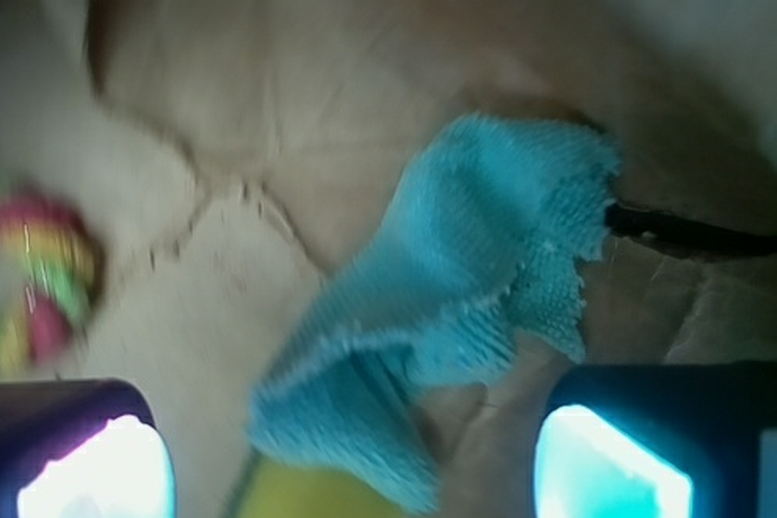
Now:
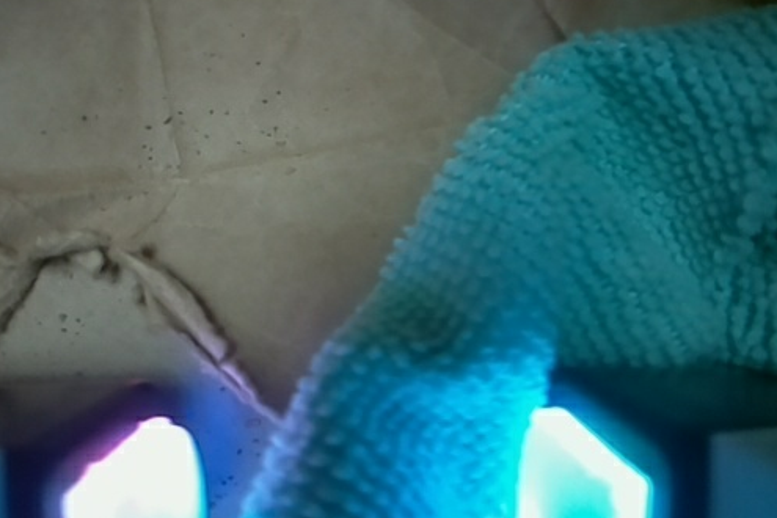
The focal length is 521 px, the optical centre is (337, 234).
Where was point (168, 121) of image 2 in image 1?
[276, 125]
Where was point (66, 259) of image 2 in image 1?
[227, 187]
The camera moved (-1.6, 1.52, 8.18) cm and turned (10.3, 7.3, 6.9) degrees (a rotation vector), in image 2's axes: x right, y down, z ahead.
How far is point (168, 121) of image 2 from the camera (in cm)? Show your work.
Same point in image 1: (276, 125)
Lens distortion: small
With the camera's turn undone = (276, 125) rotated by (-10.3, -7.3, -6.9) degrees = (202, 231)
Parallax in y = 231 - 121 = 110 px
Pixels from centre = 231 - 234 = -3 px
Depth = (focal length * move down - pixels from centre * move ahead) / parallax = (521 * 1.52 - (-3) * 8.18) / 110 = (791.92 - (-24.54)) / 110 = 816.46 / 110 = 7.4 cm
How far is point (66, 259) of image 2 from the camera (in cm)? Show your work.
Same point in image 1: (227, 187)
Lens distortion: small
With the camera's turn undone = (227, 187) rotated by (-10.3, -7.3, -6.9) degrees = (156, 299)
Parallax in x = 156 - 66 = 90 px
Pixels from centre = 156 - 337 = -181 px
Depth = (focal length * move right - pixels from centre * move ahead) / parallax = (521 * (-1.6) - (-181) * 8.18) / 90 = (-833.6 - (-1480.58)) / 90 = 646.98 / 90 = 7.2 cm
